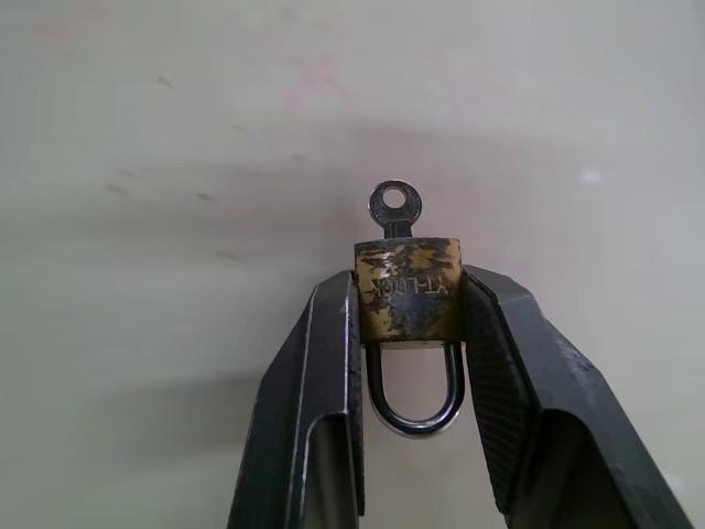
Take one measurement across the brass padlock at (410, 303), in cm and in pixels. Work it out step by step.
Actual size ≈ 5.5 cm
Edge pixels: (404, 182), (417, 436)
Apparent size = √((417 - 404)² + (436 - 182)²) = 254 px
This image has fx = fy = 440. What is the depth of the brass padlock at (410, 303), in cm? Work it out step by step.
Distance = focal length × actual size / apparent size = 440 × 5.5 / 254 = 9.5 cm
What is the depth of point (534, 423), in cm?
6.0
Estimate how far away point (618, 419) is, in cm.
5.8
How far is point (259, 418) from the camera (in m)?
0.062
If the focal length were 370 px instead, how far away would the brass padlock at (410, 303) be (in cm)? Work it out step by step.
Distance = focal length × actual size / apparent size = 370 × 5.5 / 254 = 8.0 cm
